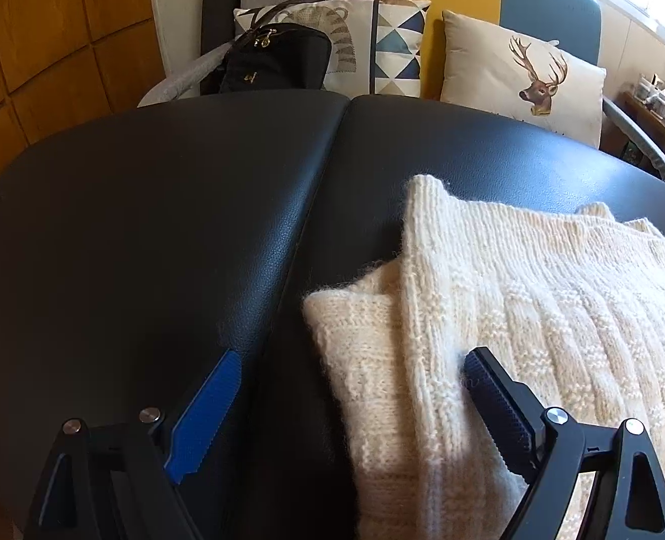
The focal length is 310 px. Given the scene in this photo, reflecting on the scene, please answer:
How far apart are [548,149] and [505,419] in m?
0.34

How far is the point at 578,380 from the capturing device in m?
0.09

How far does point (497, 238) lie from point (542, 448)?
124mm

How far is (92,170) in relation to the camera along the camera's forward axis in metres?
0.28

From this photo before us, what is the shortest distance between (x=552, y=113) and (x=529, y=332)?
76.6 centimetres

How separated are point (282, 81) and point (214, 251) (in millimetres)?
533

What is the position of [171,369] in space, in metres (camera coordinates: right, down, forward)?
(-0.087, 0.053, 0.143)

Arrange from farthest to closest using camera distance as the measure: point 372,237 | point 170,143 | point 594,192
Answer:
point 170,143 > point 594,192 > point 372,237

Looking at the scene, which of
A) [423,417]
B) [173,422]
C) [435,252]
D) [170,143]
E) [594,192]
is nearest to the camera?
[173,422]

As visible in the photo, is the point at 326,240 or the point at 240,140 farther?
the point at 240,140

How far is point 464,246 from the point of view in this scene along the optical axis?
5.84 inches

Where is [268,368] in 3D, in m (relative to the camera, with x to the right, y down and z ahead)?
(-0.032, 0.048, 0.145)

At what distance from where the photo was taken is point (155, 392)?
0.442 feet

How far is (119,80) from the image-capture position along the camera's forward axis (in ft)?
2.58

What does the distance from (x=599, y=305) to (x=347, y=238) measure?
156 millimetres

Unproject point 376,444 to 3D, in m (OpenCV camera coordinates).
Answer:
(0.015, 0.061, 0.095)

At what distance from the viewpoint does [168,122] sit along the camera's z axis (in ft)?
1.10

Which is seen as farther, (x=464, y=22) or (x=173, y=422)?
(x=464, y=22)

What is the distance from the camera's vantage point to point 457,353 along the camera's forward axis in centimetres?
10.8

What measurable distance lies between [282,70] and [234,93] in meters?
0.25

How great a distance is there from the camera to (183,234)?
203mm

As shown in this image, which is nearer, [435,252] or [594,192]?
[435,252]

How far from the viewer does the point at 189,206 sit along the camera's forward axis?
223 millimetres
